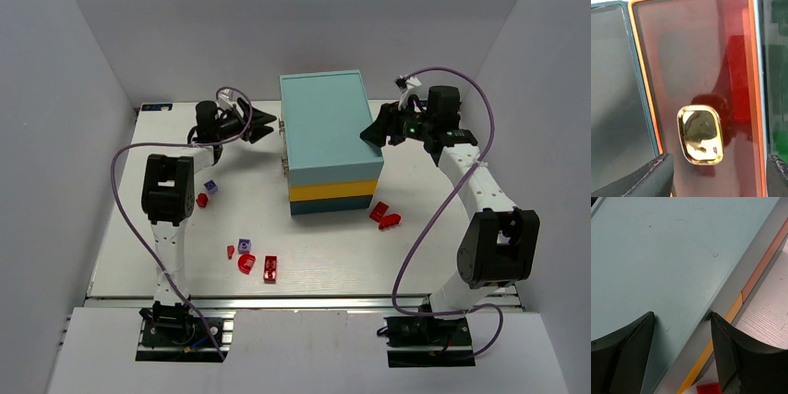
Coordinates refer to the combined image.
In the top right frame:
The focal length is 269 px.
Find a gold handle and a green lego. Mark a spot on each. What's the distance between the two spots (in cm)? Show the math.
Gold handle: at (698, 135), depth ≈ 16.5 cm
Green lego: at (784, 148), depth ≈ 16.8 cm
Gap across the image ≈ 5.4 cm
Depth gap = 16.8 − 16.5 = 0.3 cm
Distance = √(gap across the image² + depth gap²) = √(5.4² + 0.3²) = 5.4 cm
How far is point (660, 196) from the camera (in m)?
0.122
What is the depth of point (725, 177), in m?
0.186
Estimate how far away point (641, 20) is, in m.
0.155
